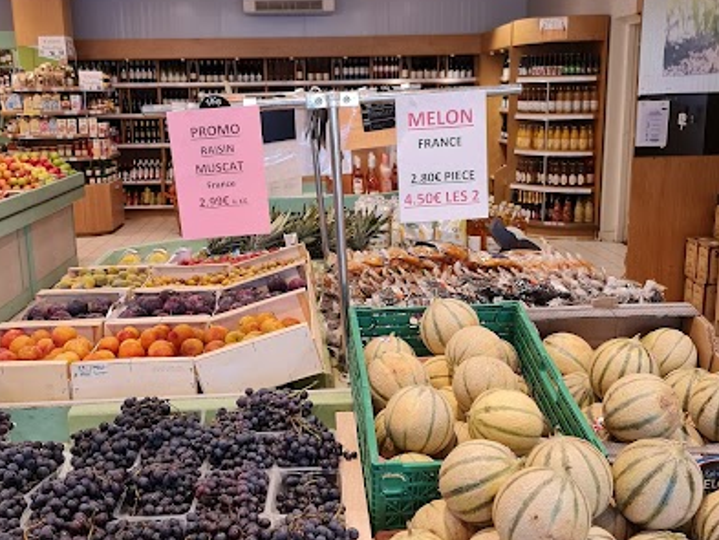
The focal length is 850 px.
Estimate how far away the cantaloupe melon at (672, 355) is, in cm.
207.2
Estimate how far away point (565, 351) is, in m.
2.100
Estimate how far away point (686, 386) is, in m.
1.907
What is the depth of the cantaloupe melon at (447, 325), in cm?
216.8
